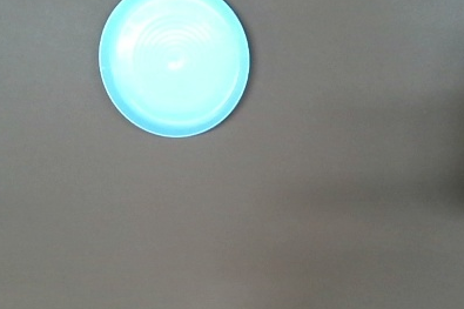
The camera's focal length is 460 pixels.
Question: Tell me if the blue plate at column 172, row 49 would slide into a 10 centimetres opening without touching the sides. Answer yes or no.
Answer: no

